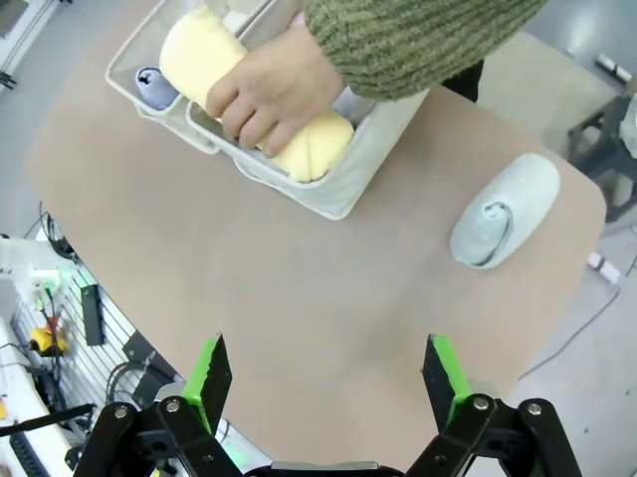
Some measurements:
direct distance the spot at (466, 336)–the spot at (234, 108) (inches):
15.0
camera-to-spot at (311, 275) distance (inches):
19.5
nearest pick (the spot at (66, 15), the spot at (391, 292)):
spot at (391, 292)
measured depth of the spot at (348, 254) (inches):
19.1
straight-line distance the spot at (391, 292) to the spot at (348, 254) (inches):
3.0
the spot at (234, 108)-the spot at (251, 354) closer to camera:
spot at (234, 108)
